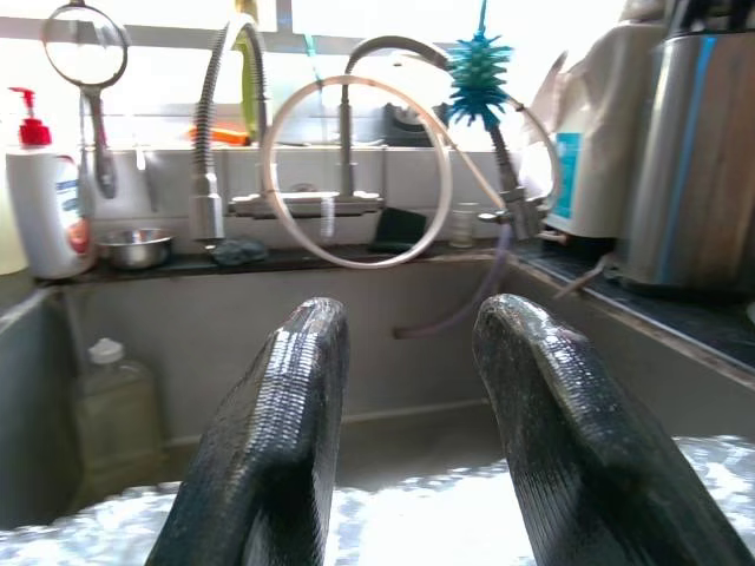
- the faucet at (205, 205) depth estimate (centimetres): 36
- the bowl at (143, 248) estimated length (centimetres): 8
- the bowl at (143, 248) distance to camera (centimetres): 52
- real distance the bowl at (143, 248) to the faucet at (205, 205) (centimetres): 21
